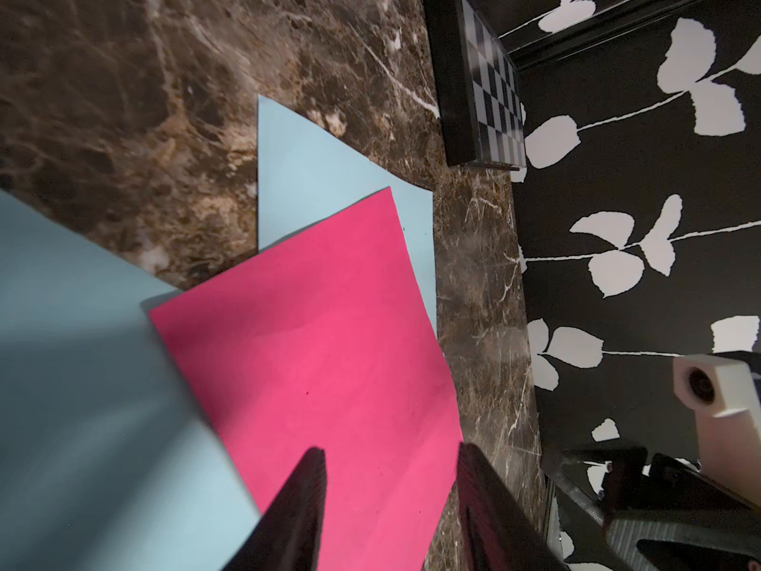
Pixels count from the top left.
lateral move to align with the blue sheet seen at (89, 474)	left 7.2 centimeters
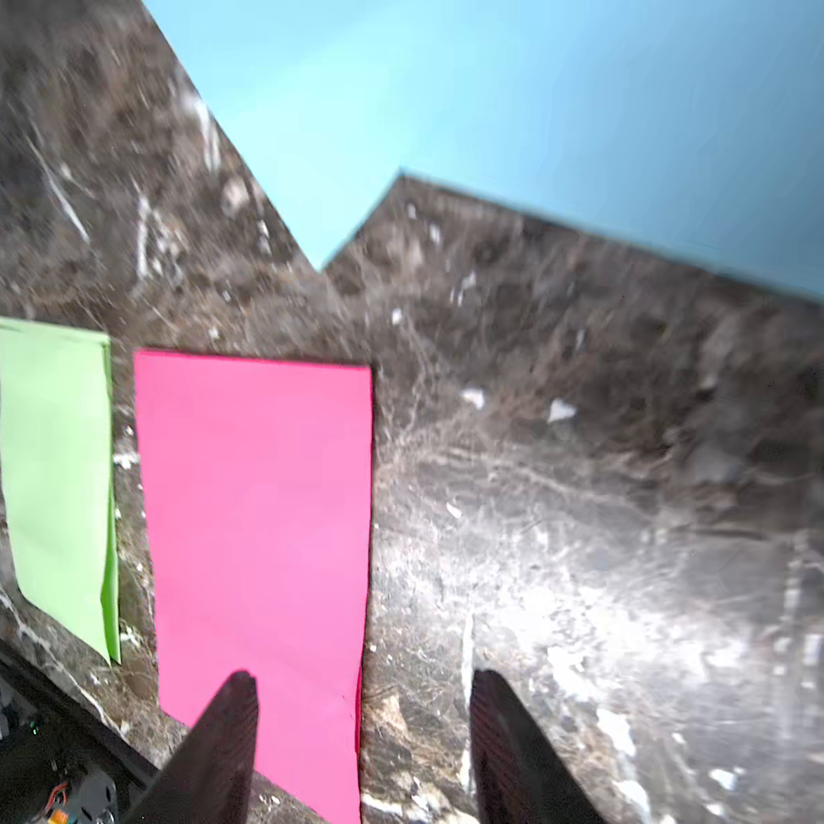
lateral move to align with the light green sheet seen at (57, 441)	left 21.0 centimeters
